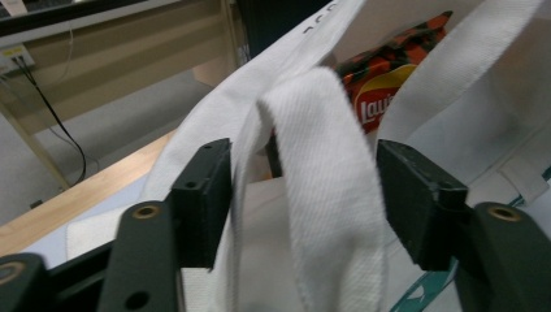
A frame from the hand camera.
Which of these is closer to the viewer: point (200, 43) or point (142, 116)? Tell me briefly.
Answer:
I'd say point (200, 43).
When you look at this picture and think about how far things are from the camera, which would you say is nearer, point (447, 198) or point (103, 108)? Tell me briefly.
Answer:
Looks like point (447, 198).
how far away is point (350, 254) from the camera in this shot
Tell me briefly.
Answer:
Somewhere near 0.07 m.
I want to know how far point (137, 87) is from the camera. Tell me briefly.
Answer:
About 1.50 m from the camera.
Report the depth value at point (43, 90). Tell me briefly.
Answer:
Point (43, 90) sits about 1.20 m away.
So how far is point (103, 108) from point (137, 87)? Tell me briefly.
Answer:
Best guess: 0.85 m.
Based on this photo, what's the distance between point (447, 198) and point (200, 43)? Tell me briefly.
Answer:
They're about 1.81 m apart.
